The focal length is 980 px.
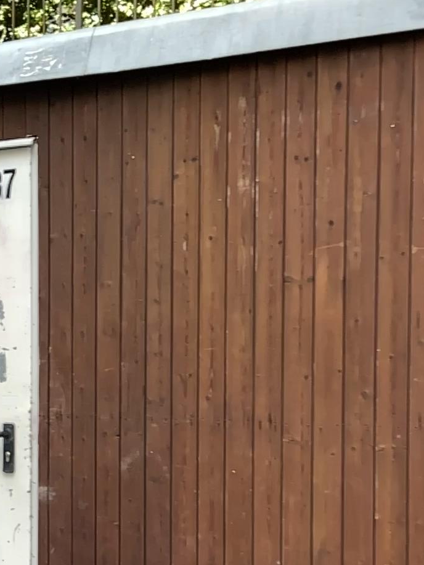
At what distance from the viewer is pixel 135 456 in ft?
9.73

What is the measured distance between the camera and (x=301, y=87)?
2.84 metres

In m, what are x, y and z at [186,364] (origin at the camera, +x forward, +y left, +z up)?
(2.92, 0.08, -0.24)

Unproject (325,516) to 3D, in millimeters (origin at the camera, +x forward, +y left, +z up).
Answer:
(2717, -316, -651)

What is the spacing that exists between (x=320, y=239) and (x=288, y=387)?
42cm

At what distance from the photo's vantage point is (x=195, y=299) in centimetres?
292

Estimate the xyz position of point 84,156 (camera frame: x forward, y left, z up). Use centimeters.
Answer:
(311, 40, 39)

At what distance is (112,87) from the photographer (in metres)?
3.10

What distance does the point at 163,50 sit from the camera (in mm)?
2957

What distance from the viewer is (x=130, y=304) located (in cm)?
300

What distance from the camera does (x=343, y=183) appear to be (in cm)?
277

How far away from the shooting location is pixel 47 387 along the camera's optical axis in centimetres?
311

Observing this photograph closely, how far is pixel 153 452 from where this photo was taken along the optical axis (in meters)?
2.94
